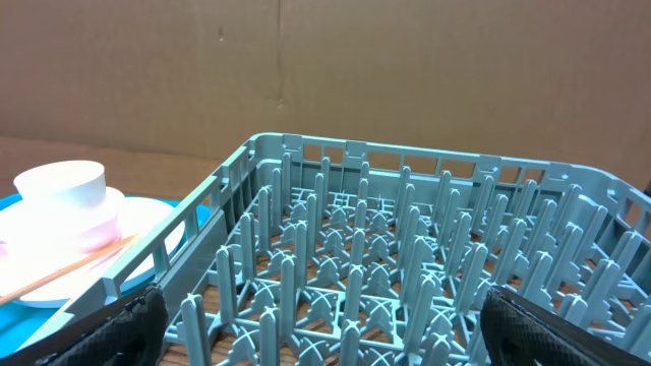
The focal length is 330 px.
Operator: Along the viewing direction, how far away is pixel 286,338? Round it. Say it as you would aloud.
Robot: twenty-seven centimetres
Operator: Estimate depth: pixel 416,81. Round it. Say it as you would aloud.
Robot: fifty-four centimetres
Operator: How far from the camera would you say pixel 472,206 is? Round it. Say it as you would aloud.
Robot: forty-one centimetres
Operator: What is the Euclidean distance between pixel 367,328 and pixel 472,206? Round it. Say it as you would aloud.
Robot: twenty-one centimetres
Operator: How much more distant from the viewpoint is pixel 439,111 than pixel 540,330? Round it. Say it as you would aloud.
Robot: forty-nine centimetres
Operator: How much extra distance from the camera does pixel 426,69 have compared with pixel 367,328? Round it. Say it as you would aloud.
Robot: twenty-four centimetres
